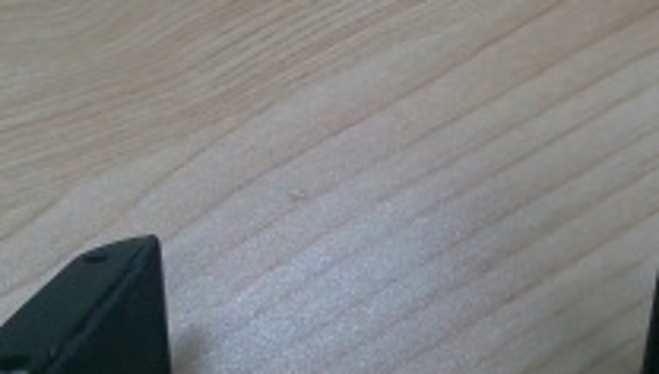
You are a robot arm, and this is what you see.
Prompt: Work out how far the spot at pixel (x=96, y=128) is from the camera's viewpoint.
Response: 0.13 m

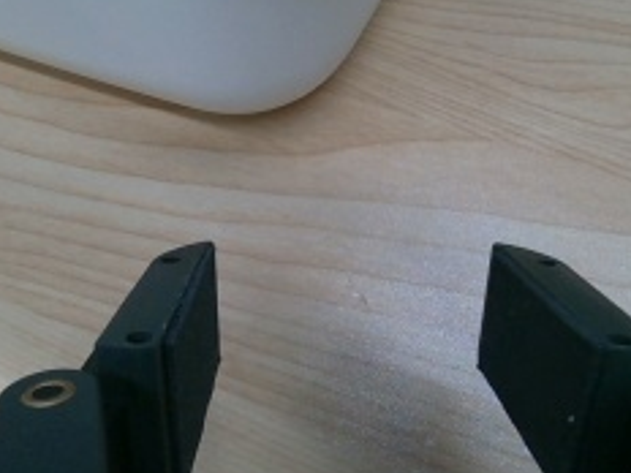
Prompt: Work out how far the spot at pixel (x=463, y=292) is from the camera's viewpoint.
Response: 0.14 m

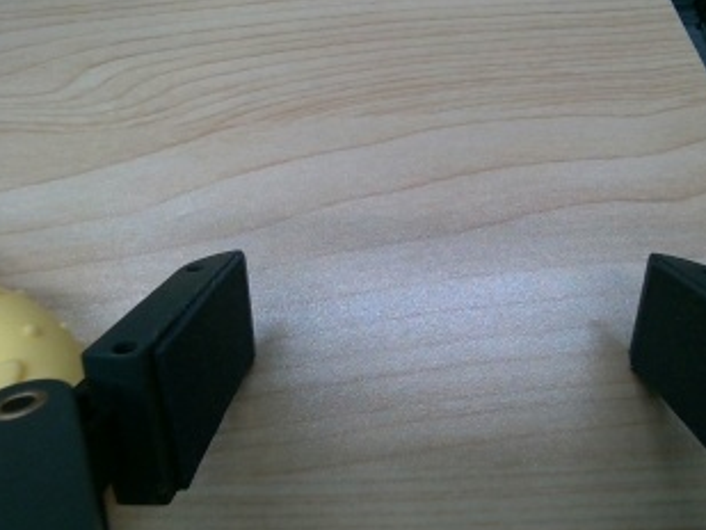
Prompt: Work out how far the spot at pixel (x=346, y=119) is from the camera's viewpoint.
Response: 0.13 m

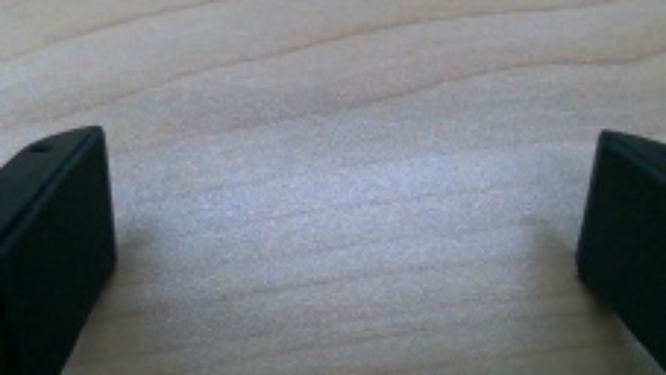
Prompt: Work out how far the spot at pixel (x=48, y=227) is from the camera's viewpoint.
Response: 0.07 m

